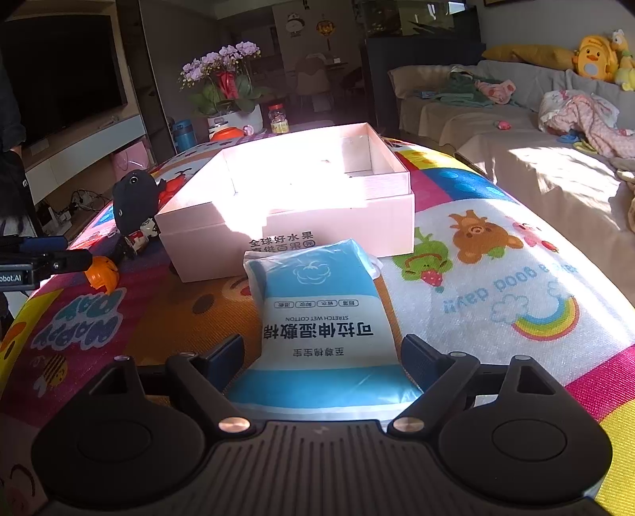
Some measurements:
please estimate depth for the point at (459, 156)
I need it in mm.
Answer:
It's about 931 mm away.
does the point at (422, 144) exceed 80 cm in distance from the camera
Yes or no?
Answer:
yes
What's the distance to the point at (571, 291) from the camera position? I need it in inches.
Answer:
It's about 5.8 in away.
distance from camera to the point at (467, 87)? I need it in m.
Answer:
1.218 m or so.
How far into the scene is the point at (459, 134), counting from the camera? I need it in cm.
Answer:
Roughly 100.1 cm.
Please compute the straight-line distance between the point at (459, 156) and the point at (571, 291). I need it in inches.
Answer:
About 37.2 in.
